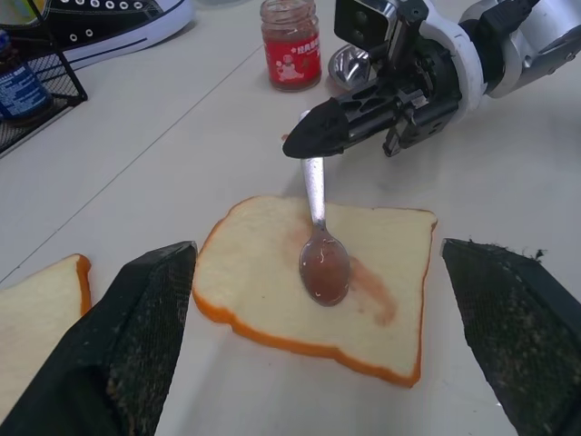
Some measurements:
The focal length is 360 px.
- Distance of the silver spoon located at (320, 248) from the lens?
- 21.8 cm
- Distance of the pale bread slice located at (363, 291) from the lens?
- 20.6 cm
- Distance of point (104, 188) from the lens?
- 31.4 cm
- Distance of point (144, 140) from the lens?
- 35.9 cm
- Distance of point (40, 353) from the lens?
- 20.0 cm
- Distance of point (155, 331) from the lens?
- 7.2 cm
